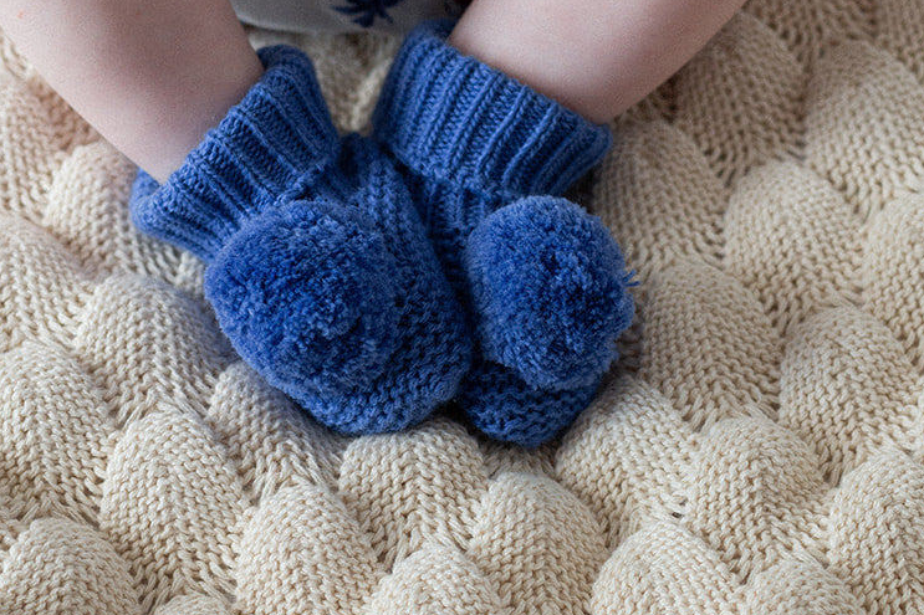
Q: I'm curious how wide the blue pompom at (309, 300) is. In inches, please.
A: 1.9 inches
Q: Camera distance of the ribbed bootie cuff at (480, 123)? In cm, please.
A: 53.7 centimetres
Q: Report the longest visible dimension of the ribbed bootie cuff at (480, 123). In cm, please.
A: 5.3 centimetres
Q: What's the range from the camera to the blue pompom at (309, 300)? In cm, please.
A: 50.2 centimetres
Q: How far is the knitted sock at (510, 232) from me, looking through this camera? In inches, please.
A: 20.4 inches
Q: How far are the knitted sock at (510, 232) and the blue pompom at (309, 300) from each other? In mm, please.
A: 50 millimetres
